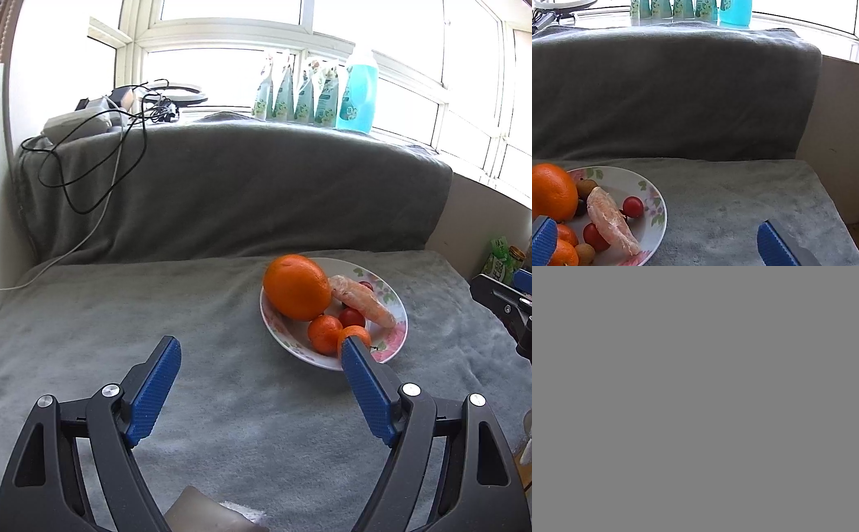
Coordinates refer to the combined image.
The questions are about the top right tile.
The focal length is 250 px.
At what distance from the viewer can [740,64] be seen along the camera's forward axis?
357mm

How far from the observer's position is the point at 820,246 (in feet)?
0.86

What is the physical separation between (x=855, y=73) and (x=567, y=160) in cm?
53.9

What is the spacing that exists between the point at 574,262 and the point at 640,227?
9.1 centimetres

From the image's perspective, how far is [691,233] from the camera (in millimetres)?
276

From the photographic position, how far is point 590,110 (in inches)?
14.56

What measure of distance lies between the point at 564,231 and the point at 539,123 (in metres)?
0.23

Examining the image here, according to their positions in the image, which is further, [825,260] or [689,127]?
[689,127]

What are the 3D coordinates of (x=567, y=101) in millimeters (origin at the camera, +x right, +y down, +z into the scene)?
(-198, -51, 358)

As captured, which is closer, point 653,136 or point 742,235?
point 742,235

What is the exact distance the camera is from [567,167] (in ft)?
1.15

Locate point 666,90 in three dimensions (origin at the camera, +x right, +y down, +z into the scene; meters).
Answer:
(-0.042, -0.062, 0.367)

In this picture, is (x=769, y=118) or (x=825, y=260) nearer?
(x=825, y=260)

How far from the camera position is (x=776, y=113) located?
15.53 inches

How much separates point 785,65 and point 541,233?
370 millimetres

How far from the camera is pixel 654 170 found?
0.37m

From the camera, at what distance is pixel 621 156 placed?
407 millimetres
